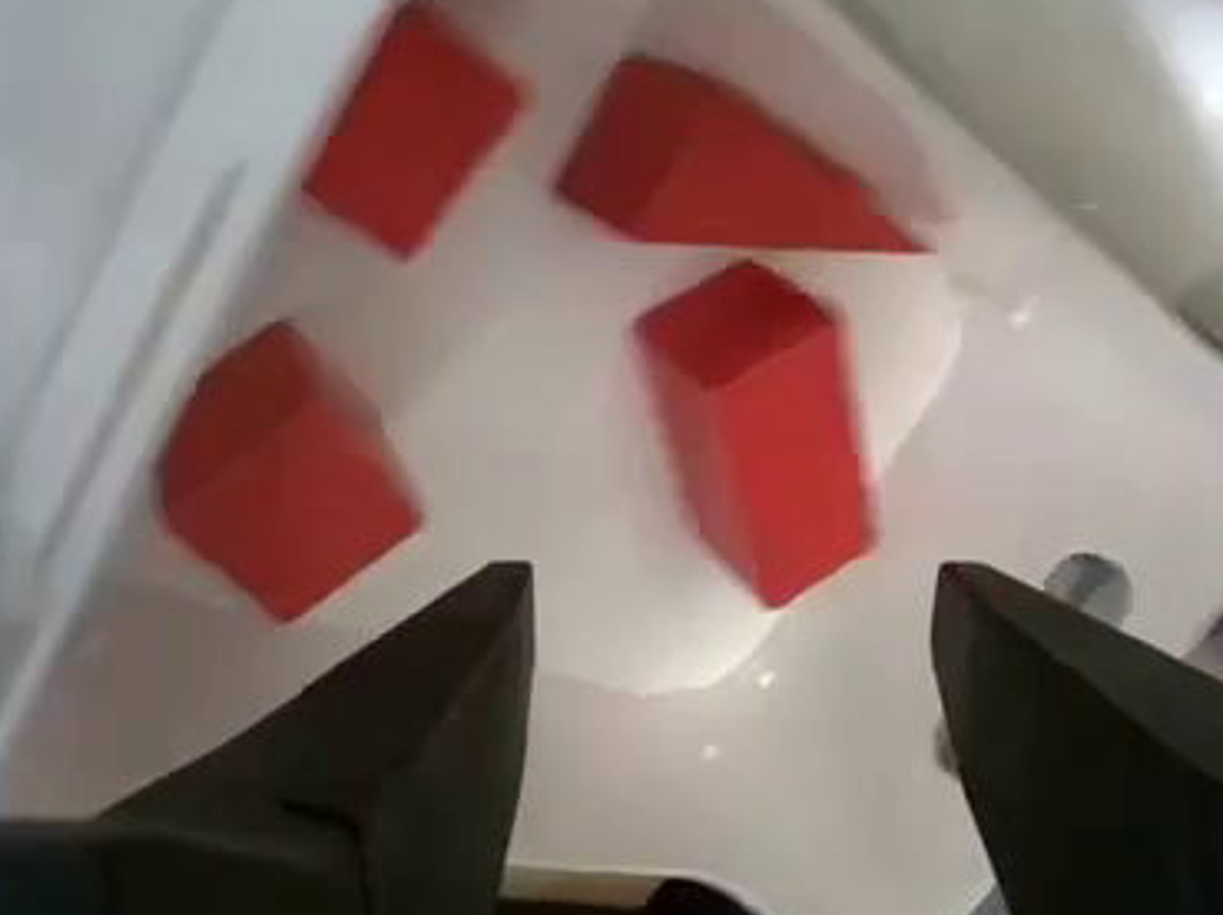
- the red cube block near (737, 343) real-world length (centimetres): 6.6
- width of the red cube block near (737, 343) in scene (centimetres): 3.8
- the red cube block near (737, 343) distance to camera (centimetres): 19.5
